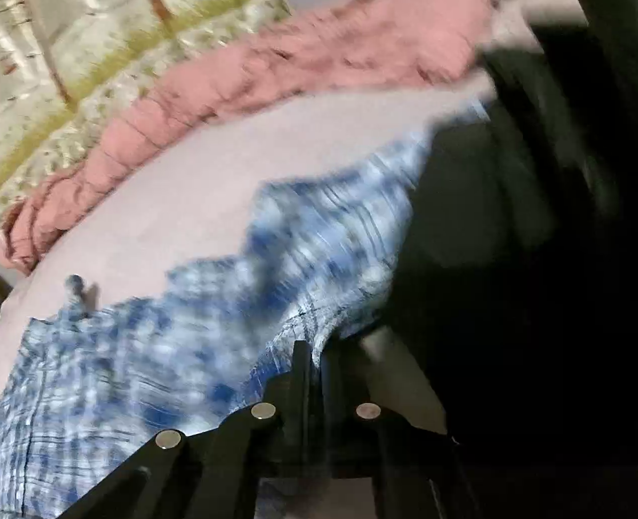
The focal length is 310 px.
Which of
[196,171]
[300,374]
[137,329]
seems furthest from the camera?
[196,171]

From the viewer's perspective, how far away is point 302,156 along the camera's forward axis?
0.345m

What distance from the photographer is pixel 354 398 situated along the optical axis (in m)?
0.080

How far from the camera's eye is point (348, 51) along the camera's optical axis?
48.7 cm

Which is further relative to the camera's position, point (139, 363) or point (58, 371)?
point (58, 371)

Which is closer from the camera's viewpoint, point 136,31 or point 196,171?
point 196,171

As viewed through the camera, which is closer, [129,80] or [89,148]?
[129,80]

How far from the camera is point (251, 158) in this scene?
412 mm

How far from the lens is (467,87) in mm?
330

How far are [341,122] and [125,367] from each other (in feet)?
1.214

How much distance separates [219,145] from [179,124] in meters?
0.364

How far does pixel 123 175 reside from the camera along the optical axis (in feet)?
2.498

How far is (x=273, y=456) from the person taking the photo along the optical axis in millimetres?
64

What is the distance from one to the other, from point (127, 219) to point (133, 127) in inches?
17.48

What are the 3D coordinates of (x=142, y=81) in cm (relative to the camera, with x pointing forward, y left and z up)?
(80.9, 60.3, 62.0)

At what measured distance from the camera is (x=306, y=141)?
1.235ft

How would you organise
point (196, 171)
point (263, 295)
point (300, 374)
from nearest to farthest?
point (300, 374) → point (263, 295) → point (196, 171)

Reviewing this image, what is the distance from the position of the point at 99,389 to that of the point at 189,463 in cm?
21.6

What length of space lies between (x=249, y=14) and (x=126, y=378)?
118.1 cm

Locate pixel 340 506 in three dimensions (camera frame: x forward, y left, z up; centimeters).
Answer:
(9.6, -1.0, -10.0)

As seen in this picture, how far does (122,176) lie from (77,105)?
1.567 feet

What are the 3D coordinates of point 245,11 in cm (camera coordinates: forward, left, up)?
(83.0, 25.7, 90.0)

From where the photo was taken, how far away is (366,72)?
45.5 centimetres
